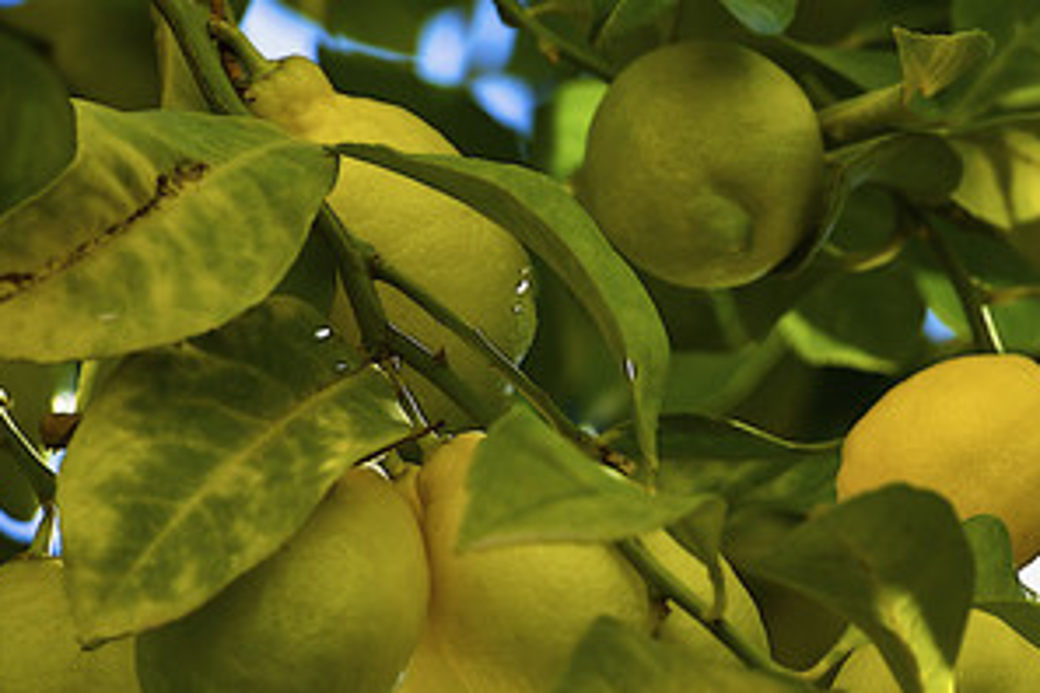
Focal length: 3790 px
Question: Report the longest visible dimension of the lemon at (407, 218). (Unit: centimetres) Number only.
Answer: 8.3

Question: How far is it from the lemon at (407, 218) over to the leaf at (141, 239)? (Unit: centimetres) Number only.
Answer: 9.8

